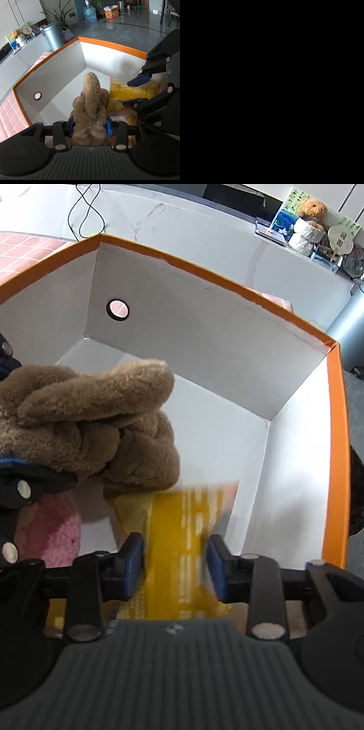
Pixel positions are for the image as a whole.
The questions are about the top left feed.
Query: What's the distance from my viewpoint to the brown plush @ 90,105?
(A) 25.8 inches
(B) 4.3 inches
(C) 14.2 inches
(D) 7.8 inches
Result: (B)
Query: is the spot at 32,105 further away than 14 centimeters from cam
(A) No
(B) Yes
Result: (B)
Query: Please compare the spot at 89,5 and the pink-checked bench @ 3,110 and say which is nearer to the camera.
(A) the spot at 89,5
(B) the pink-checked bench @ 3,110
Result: (B)
